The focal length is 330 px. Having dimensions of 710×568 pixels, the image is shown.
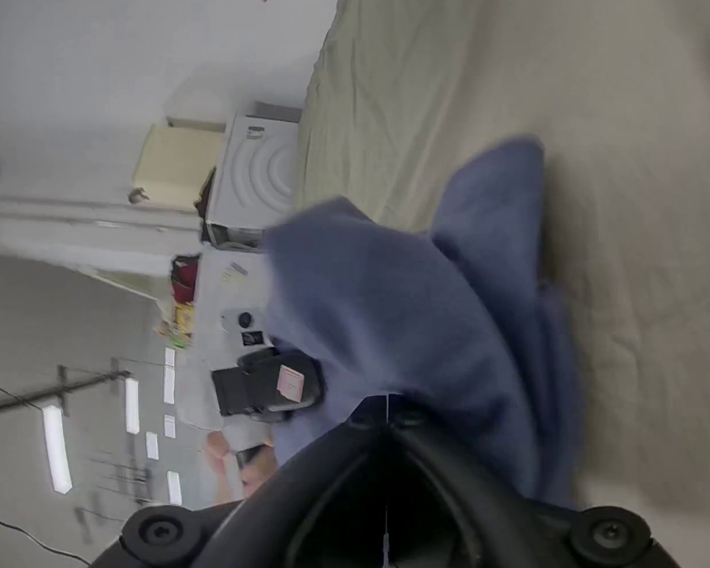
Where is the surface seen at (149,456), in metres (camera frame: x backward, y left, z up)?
(-3.610, 2.900, -2.424)

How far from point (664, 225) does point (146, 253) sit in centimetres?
246.8

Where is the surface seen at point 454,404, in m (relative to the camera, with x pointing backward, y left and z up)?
(-0.090, -0.029, -0.036)

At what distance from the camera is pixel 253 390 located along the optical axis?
0.21 metres

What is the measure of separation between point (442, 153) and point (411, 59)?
95mm

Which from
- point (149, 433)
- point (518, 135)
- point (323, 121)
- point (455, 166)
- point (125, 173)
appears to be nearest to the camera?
point (518, 135)

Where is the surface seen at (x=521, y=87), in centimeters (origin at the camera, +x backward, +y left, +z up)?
(-9.4, -5.9, 7.1)

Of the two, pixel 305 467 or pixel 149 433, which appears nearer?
pixel 305 467

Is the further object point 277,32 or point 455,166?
point 277,32

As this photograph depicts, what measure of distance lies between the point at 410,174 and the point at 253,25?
1265 mm

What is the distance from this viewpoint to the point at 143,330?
3894 mm

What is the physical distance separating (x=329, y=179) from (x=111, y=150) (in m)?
2.22

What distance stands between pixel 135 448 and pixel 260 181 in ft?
14.68

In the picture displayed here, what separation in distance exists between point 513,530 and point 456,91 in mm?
169

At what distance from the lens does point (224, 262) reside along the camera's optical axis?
4.061 feet

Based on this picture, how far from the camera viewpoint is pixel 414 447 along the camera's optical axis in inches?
3.05

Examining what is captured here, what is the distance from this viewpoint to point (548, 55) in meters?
0.08

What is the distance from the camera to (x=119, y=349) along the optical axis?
3770mm

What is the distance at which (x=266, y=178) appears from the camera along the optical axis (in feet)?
4.37

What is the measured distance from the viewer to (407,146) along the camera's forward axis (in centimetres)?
19.3

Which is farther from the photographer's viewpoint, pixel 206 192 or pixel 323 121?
pixel 206 192

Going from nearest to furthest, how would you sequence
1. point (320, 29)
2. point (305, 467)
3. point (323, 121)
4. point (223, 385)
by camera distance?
1. point (305, 467)
2. point (223, 385)
3. point (323, 121)
4. point (320, 29)

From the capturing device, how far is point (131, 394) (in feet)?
12.18
